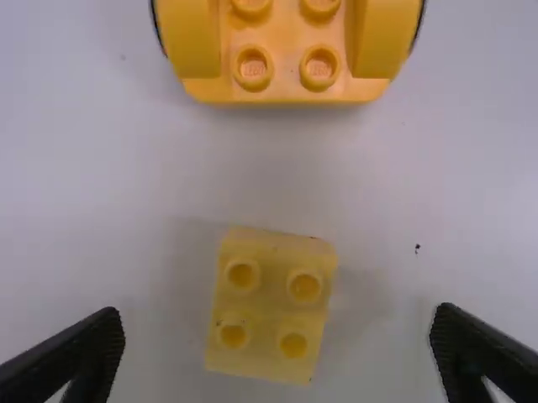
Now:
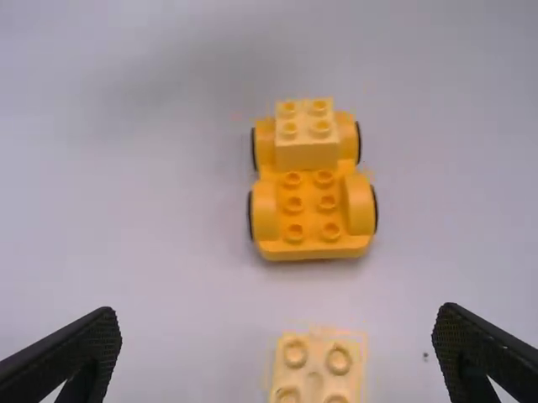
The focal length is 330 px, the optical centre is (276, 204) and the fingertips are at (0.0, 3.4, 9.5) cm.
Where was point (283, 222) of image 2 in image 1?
[230, 39]
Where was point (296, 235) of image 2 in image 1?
[254, 71]
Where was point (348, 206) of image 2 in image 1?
[362, 17]
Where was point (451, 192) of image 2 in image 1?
out of view
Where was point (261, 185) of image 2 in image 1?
out of view
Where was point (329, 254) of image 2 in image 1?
[313, 104]
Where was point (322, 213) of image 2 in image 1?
[308, 21]
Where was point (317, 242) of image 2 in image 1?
[293, 85]
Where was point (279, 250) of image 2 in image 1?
[222, 99]
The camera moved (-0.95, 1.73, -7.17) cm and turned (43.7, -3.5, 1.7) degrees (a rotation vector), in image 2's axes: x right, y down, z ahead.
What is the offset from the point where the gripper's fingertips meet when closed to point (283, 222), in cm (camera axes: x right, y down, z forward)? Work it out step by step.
Same point in image 1: (230, 39)
Lens distortion: small
Without the rotation = (230, 39) rotated by (-43.7, 3.5, -1.7) degrees = (253, 307)
Disparity in y = 307 - 222 = 85 px
Pixels from centre = 307 - 204 = 103 px
Depth = (focal length × move down - pixels from centre × move ahead) / disparity = (330 × 1.73 - 103 × (-7.17)) / 85 = (570.9 - (-738.51)) / 85 = 1309.41 / 85 = 15.4 cm
Right of the camera = (x - centre x) × depth / focal length = (283 - 276) × 15.4 / 330 = 0.3 cm
Down from the camera = (y - centre y) × depth / focal length = (222 - 204) × 15.4 / 330 = 0.8 cm
From the fingertips = (right, down, depth) - fingertips = (0.3, 0.8, 15.4) - (0.0, 3.4, 9.5) = (0.3, -2.6, 5.9) cm
Would the fingertips close on that exact spot? no
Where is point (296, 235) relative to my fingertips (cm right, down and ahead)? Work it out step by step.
Same point in image 1: (254, 71)
Lens distortion: small
Without the rotation = (254, 71) rotated by (-43.7, 3.5, -1.7) degrees = (275, 336)
Disparity in y = 336 - 235 = 101 px
Pixels from centre = 336 - 204 = 132 px
Depth = (focal length × move down - pixels from centre × move ahead) / disparity = (330 × 1.73 - 132 × (-7.17)) / 101 = (570.9 - (-946.44)) / 101 = 1517.34 / 101 = 15.0 cm
Right of the camera = (x - centre x) × depth / focal length = (296 - 276) × 15.0 / 330 = 0.9 cm
Down from the camera = (y - centre y) × depth / focal length = (235 - 204) × 15.0 / 330 = 1.4 cm
From the fingertips = (right, down, depth) - fingertips = (0.9, 1.4, 15.0) - (0.0, 3.4, 9.5) = (0.9, -2.0, 5.5) cm
Would the fingertips close on that exact spot? no
